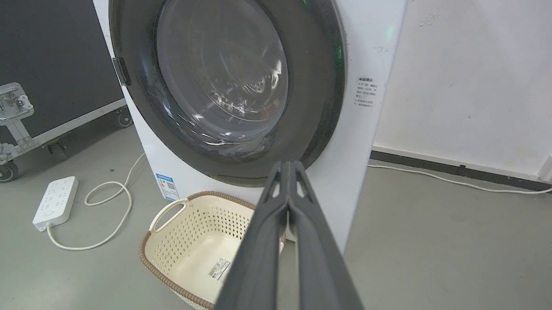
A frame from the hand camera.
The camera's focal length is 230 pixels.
From the camera's point of view, which is nearer: pixel column 361, row 175 or pixel column 524, row 37? Answer: Pixel column 361, row 175.
From the camera's point of view, which is nearer: pixel column 62, row 86 or pixel column 486, row 216? Answer: Pixel column 486, row 216.
From the camera's point of view, which is nearer: pixel column 139, row 145 or pixel column 451, row 11? Answer: Pixel column 451, row 11.
how far away is pixel column 62, row 86 from pixel column 513, row 295 Answer: 1692 millimeters.
What's the depth of pixel column 513, row 295 in this frame? Answer: 520 millimeters.
